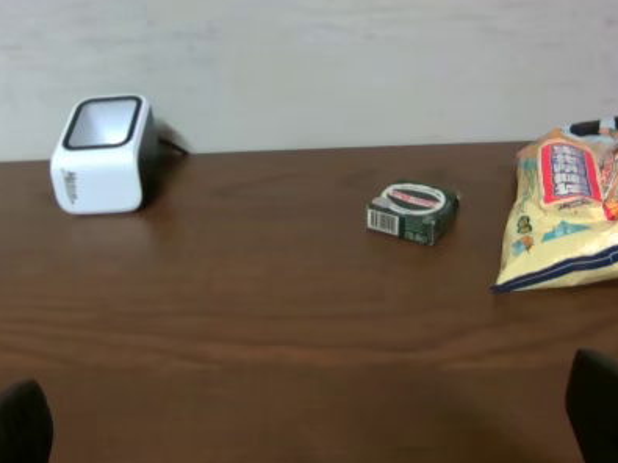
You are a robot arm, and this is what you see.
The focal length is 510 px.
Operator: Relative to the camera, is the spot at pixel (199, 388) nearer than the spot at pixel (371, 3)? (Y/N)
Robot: Y.
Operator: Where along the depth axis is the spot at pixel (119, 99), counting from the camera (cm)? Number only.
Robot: 54.6
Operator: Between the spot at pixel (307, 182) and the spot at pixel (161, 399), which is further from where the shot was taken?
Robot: spot at pixel (307, 182)
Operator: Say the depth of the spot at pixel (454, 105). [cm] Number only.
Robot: 58.7
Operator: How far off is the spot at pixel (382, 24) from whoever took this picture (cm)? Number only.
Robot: 54.4
